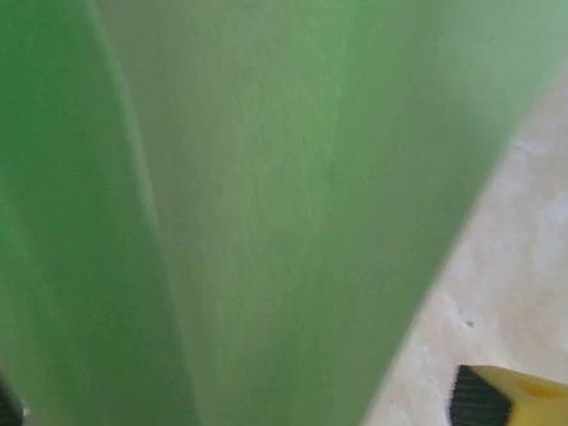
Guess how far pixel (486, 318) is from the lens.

0.276 meters.

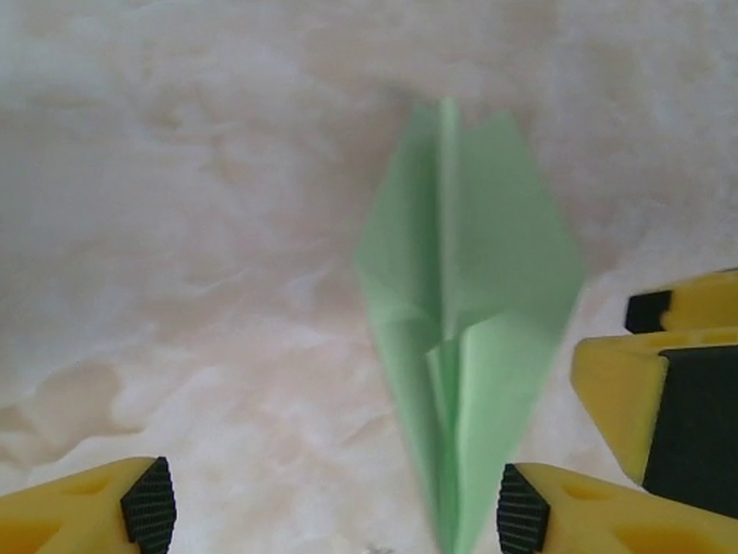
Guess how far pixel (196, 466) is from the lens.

0.195 meters.

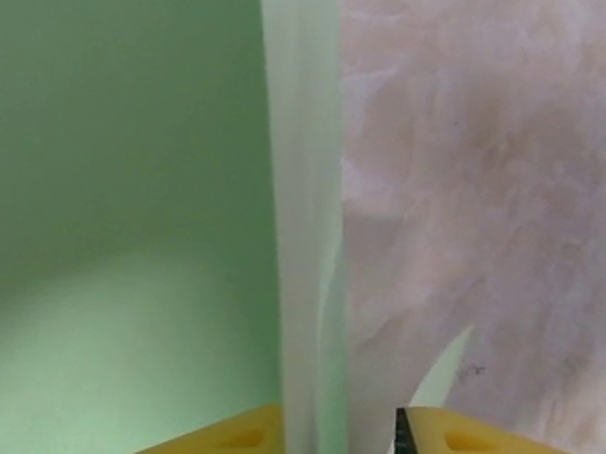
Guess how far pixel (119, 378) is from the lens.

0.127 meters.

